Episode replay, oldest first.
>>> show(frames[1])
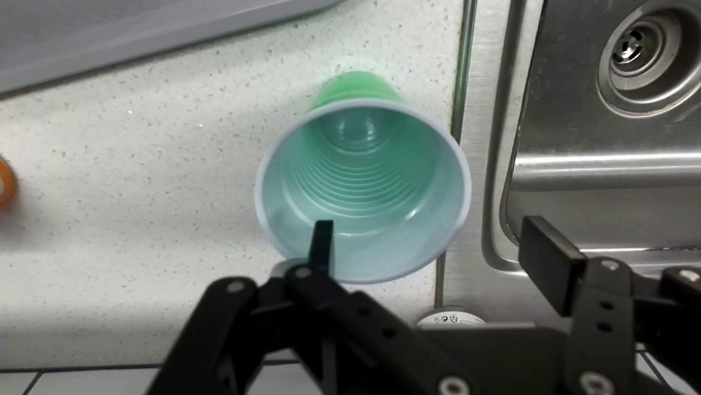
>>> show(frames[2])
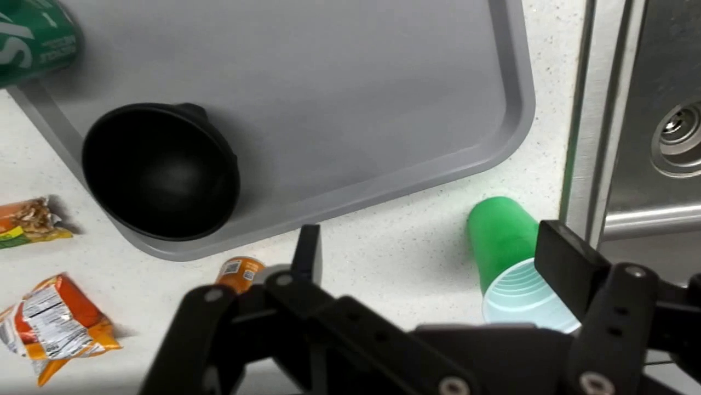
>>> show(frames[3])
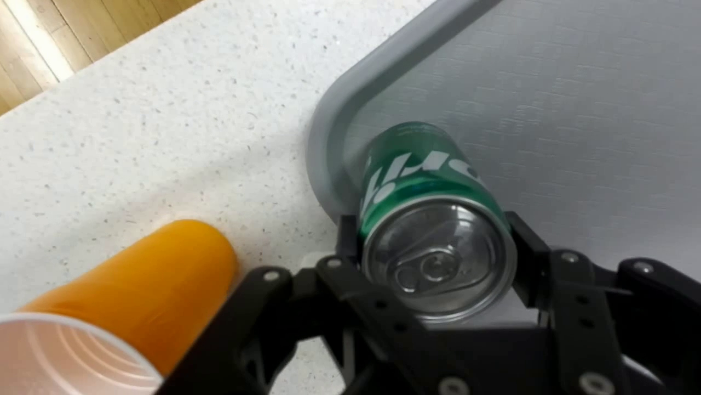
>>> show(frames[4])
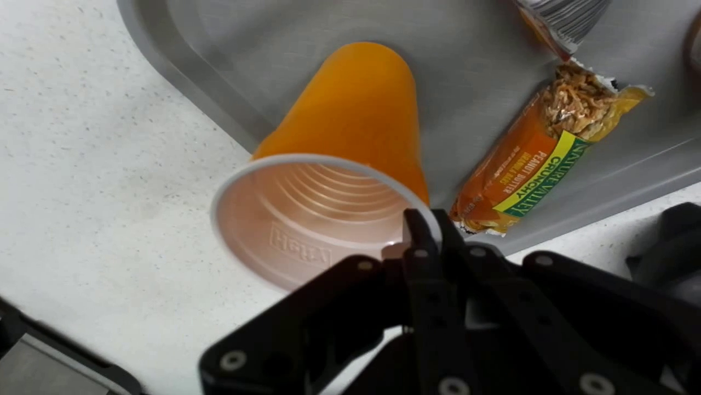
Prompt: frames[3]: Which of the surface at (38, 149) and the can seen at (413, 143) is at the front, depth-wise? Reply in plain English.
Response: The can seen at (413, 143) sits closer.

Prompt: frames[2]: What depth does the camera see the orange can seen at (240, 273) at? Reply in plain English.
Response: I'd say 416 millimeters.

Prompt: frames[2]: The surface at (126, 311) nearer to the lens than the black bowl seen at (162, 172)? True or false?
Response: false

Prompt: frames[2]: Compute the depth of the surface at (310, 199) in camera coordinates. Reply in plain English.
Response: 403 millimeters, roughly.

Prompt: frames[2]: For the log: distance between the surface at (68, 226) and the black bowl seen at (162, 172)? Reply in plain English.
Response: They're about 147 millimeters apart.

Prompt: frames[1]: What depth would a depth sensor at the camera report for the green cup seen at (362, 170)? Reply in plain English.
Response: It's roughly 253 millimeters from the lens.

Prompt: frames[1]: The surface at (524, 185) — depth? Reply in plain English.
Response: Approximately 417 millimeters.

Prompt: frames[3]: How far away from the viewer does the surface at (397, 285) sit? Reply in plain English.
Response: Approximately 147 millimeters.

